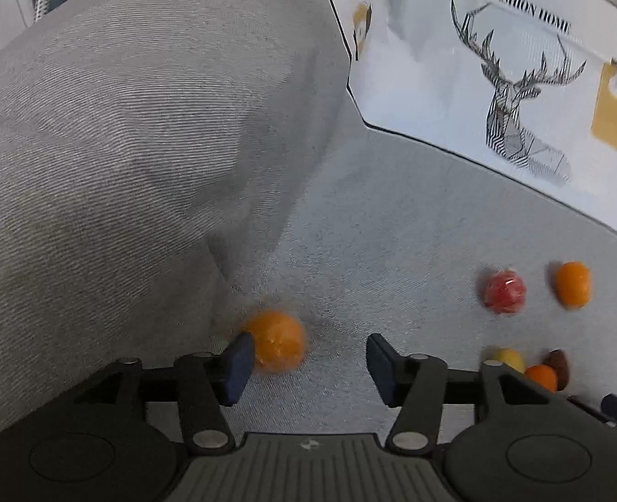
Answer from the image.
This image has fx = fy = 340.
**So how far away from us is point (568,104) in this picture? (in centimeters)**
It's about 30.0 cm away.

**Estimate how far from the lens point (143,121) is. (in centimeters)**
About 11.0 cm from the camera.

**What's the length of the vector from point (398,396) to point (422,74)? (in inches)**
Roughly 14.7 in.

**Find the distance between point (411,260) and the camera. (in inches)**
About 9.8 in from the camera.

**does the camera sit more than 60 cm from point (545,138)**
No.

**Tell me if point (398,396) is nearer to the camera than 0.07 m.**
No.

